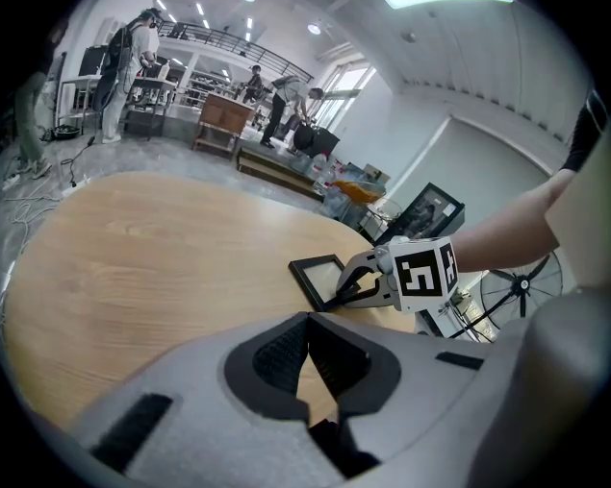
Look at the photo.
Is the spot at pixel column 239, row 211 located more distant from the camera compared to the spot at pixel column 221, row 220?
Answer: Yes
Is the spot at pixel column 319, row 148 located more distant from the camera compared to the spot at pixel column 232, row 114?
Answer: Yes
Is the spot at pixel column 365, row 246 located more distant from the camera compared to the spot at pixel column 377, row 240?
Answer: No
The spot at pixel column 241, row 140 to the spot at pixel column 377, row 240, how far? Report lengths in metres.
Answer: About 2.45 m
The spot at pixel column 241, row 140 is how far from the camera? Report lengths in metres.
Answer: About 1.91 m
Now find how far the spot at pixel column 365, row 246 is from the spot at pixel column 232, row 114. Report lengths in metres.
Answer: About 2.10 m
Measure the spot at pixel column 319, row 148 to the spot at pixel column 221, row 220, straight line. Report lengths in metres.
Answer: About 3.04 m
